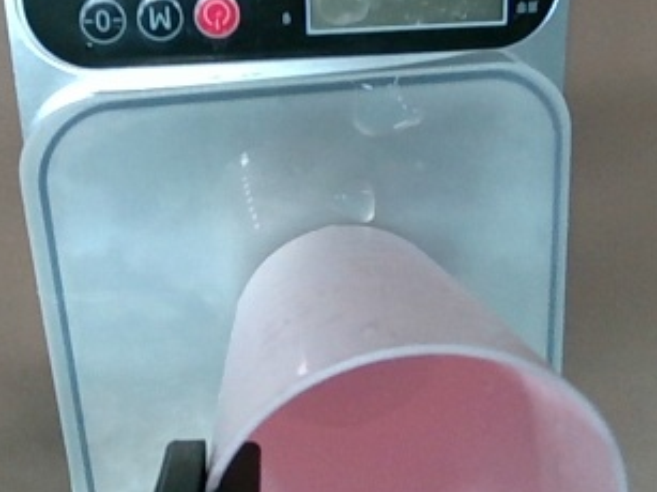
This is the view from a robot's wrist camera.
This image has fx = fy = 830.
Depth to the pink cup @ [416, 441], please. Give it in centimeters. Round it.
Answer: 22 centimeters
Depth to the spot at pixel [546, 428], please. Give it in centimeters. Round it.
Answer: 18 centimeters
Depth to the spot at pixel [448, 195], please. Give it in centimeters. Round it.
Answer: 23 centimeters
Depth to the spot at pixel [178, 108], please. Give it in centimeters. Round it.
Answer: 21 centimeters
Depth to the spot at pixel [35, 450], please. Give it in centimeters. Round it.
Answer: 27 centimeters
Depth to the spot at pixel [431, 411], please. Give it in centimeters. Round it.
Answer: 23 centimeters
